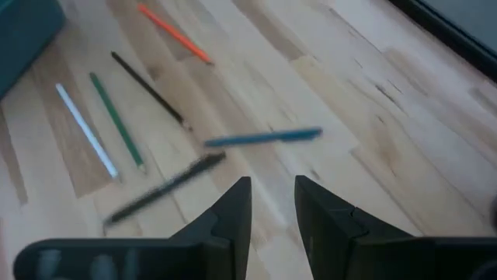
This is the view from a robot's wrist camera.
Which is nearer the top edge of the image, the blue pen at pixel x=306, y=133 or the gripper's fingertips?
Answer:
the blue pen at pixel x=306, y=133
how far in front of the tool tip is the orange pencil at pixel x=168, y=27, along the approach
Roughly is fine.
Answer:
approximately 32 cm
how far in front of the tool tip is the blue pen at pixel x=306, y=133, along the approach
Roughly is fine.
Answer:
approximately 19 cm
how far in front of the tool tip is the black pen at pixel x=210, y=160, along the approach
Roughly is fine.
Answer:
approximately 17 cm
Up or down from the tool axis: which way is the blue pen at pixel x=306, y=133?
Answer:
down
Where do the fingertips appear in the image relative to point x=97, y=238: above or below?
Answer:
above
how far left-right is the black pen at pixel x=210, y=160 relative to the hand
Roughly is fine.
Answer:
left 6 cm
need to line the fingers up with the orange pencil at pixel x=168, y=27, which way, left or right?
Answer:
left
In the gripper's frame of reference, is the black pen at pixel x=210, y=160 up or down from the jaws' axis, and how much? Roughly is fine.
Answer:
down 7 cm
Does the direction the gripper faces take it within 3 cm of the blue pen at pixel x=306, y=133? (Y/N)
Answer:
N
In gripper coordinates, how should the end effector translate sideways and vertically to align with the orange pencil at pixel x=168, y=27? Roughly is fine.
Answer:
left 14 cm and up 8 cm
